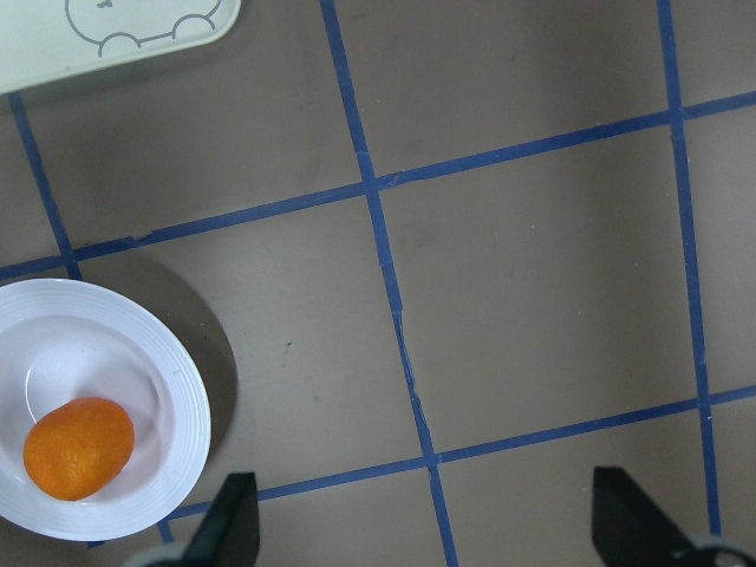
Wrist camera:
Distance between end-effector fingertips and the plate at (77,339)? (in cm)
37.9 cm
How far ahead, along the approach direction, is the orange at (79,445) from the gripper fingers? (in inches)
9.0 in
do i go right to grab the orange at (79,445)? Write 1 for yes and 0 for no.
0
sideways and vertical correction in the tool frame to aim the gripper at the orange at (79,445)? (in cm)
23.0 cm left and 8.6 cm down
